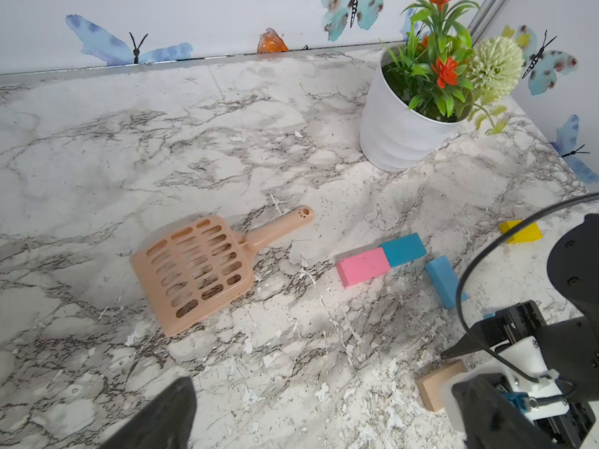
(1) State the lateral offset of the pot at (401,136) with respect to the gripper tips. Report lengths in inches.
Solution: Approximately 3.6in right.
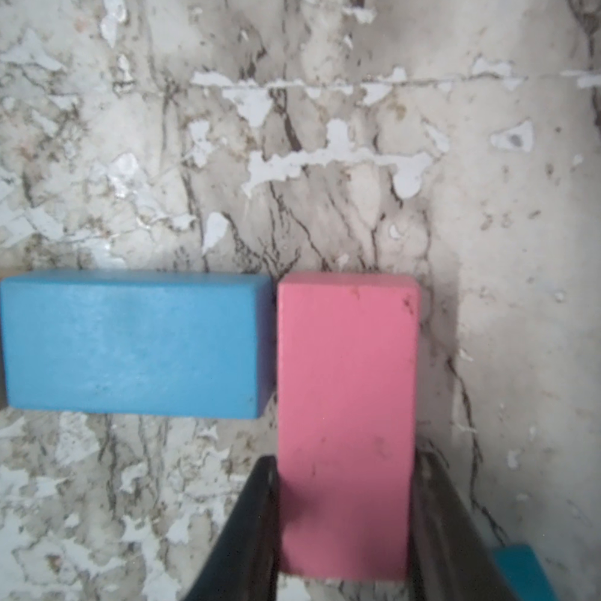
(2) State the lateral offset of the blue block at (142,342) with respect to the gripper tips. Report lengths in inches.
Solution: Approximately 1.7in left.
